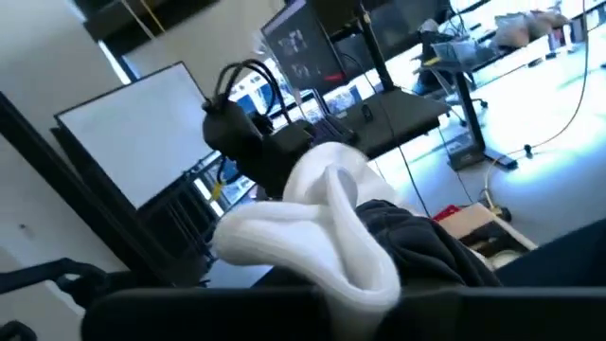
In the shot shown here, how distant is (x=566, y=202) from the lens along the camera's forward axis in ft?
5.497

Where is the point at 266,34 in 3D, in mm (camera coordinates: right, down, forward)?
(-181, -636, 1419)

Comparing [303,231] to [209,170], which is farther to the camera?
[209,170]

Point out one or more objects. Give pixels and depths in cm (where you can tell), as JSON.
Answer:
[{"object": "black cloth", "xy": [427, 241]}, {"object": "white garment", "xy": [312, 236], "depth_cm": 8.3}]

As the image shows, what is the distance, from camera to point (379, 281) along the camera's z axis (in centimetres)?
6.4

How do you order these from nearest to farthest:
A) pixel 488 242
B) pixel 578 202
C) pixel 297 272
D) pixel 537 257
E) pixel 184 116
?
pixel 297 272, pixel 537 257, pixel 488 242, pixel 578 202, pixel 184 116

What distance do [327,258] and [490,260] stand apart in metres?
0.778

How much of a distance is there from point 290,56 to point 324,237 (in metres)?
1.363

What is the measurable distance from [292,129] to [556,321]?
0.364 m

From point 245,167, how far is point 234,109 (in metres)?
0.079

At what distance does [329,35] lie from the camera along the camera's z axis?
1.083m

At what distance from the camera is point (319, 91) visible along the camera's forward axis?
130.0 cm

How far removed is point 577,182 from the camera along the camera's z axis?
1.759 metres

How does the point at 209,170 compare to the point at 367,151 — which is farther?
the point at 209,170

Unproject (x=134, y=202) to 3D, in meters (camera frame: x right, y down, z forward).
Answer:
(-1.465, 0.262, 2.621)

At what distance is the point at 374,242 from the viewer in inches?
3.17

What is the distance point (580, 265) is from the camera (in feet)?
1.227

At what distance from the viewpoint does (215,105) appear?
40.2cm
